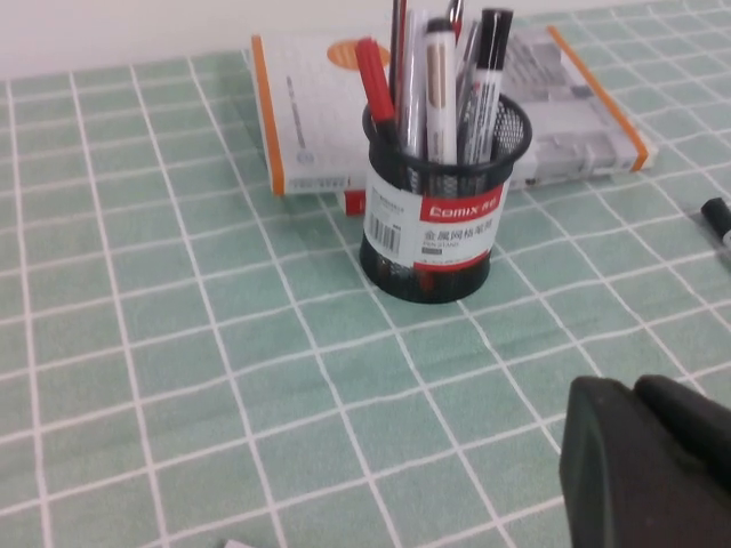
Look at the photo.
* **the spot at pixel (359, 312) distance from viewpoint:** 0.425 metres
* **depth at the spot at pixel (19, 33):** 0.572 metres
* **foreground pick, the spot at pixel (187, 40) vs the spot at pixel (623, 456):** the spot at pixel (623, 456)
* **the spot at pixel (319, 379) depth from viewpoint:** 0.384 metres
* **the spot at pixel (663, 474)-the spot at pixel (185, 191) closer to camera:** the spot at pixel (663, 474)
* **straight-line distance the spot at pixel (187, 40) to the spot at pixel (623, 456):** 0.606 metres
